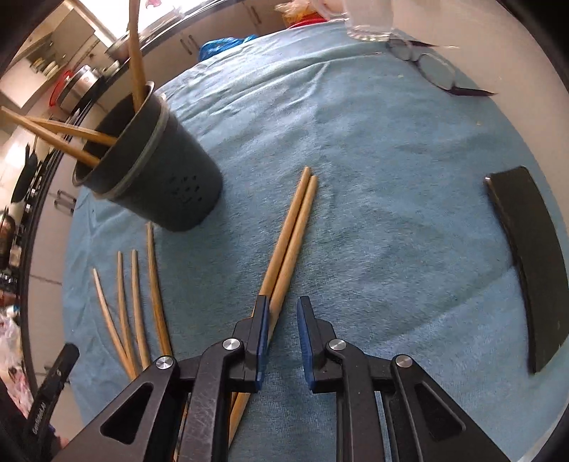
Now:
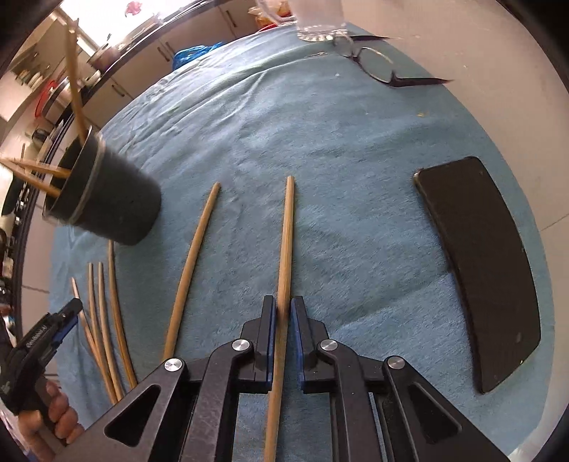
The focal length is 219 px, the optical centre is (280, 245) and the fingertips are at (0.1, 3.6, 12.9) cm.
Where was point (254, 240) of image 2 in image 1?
[351, 229]
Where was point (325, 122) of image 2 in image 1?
[399, 119]
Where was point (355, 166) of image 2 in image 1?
[435, 164]
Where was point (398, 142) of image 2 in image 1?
[466, 147]
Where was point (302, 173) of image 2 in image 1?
[390, 165]
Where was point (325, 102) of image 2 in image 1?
[394, 101]
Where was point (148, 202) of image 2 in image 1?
[210, 182]
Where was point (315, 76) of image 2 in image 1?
[378, 74]
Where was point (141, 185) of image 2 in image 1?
[202, 161]
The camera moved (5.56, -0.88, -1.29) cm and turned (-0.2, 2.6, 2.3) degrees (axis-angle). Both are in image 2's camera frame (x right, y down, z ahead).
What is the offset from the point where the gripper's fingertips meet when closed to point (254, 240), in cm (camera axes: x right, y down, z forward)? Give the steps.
Match in image 1: (351, 229)
Lens distortion: small
With the camera's turn undone = (351, 229) rotated by (0.2, -2.6, -2.3) degrees = (339, 226)
Parallax in x = 339 - 254 = 85 px
Pixels from centre = 339 - 280 = 59 px
Depth = (focal length * move right - pixels from centre * move ahead) / parallax = (219 * 5.56 - 59 * (-1.29)) / 85 = (1217.64 - (-76.11)) / 85 = 1293.75 / 85 = 15.2 cm
Right of the camera = (x - centre x) * depth / focal length = (254 - 280) * 15.2 / 219 = -1.8 cm
Down from the camera = (y - centre y) * depth / focal length = (240 - 245) * 15.2 / 219 = -0.3 cm
Offset = (right, down, depth) - fingertips = (-1.8, -0.3, 15.2) - (0.1, 3.6, 12.9) = (-1.9, -3.9, 2.3) cm
Between the fingers? no
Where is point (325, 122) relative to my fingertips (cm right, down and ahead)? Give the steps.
Match in image 1: (399, 119)
Lens distortion: too large to triangulate
Depth by eye ~ 16.1 cm
Right of the camera ~ 3.8 cm
Down from the camera ~ -10.4 cm
Offset = (right, down, depth) - fingertips = (3.8, -10.4, 16.1) - (0.1, 3.6, 12.9) = (3.7, -14.0, 3.2) cm
Between the fingers? no
